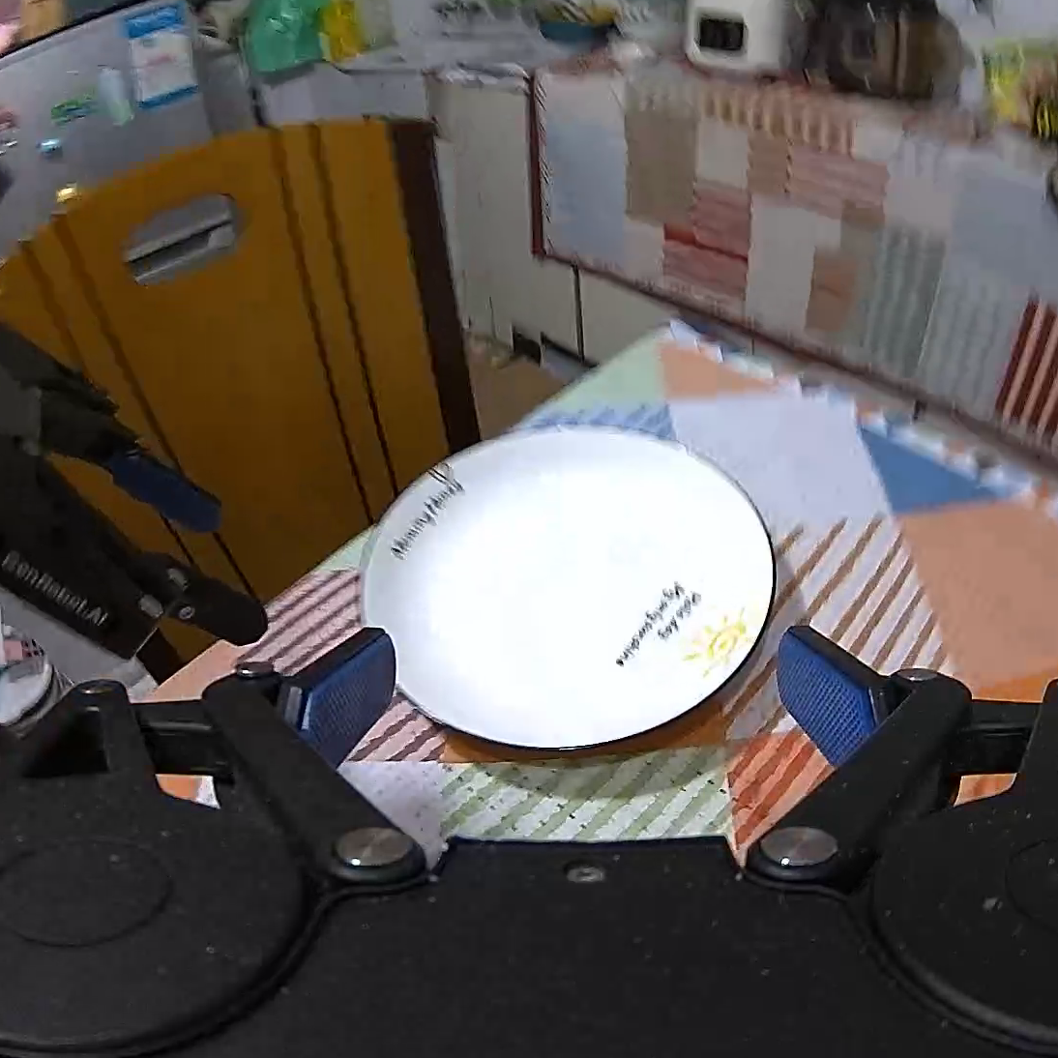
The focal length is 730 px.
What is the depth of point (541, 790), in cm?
29.3
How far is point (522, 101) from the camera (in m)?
1.444
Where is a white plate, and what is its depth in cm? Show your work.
Location: (563, 589)
Endpoints: (363, 588), (773, 588)
Apparent size = 773 - 363 = 410 px
Real size ≈ 20.0 cm
Distance = focal length · real size / apparent size = 730 · 20.0 / 410 = 35.6 cm
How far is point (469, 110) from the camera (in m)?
1.564
